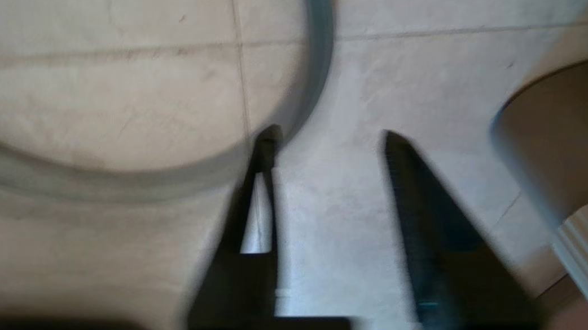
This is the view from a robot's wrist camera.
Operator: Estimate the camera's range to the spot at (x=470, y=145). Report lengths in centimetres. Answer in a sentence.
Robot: The spot at (x=470, y=145) is at a depth of 33.6 cm.
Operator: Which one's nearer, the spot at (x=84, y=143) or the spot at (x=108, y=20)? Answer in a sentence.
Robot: In the comparison between the spot at (x=84, y=143) and the spot at (x=108, y=20), the closer to the camera is the spot at (x=108, y=20).
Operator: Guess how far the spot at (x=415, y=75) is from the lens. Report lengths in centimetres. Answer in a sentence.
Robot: From where the picture was taken, the spot at (x=415, y=75) is about 26.2 cm away.
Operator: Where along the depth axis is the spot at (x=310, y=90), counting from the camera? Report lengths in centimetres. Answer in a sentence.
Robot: The camera is separated from the spot at (x=310, y=90) by 25.7 cm.
